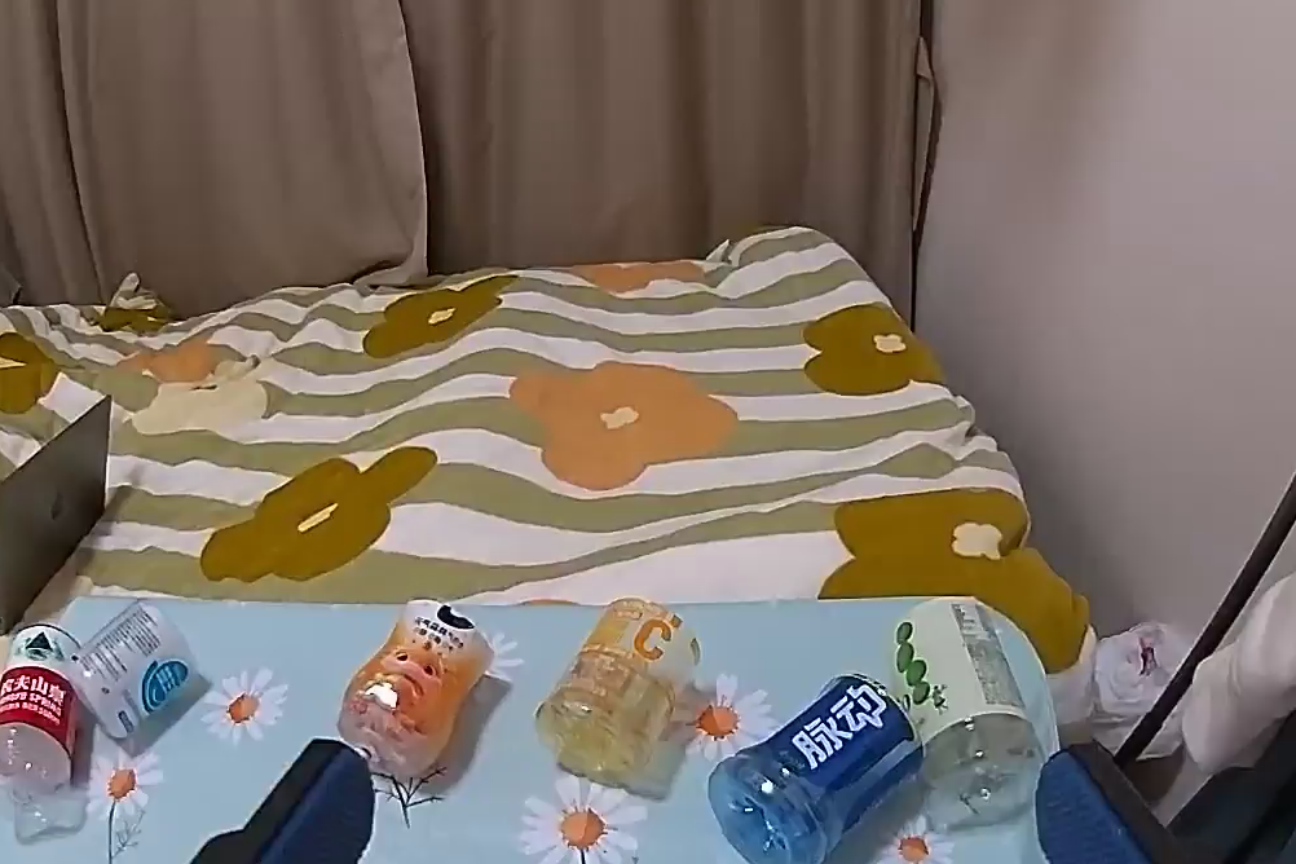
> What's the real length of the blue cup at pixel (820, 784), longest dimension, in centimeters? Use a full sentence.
The span of the blue cup at pixel (820, 784) along its longest direction is 10.2 cm.
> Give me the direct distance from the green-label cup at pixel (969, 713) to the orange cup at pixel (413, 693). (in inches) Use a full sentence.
The green-label cup at pixel (969, 713) and the orange cup at pixel (413, 693) are 10.5 in apart.
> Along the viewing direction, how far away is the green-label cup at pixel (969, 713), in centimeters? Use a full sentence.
The green-label cup at pixel (969, 713) sits 34.8 cm from the camera.
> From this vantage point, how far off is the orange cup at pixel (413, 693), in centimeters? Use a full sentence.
Seen from the camera, the orange cup at pixel (413, 693) lies at a depth of 36.6 cm.
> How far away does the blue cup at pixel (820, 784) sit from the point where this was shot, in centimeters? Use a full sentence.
The blue cup at pixel (820, 784) appears at a camera distance of 32.2 cm.
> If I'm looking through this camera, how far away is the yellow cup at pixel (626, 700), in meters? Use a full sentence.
From the lens, the yellow cup at pixel (626, 700) is about 0.367 m away.
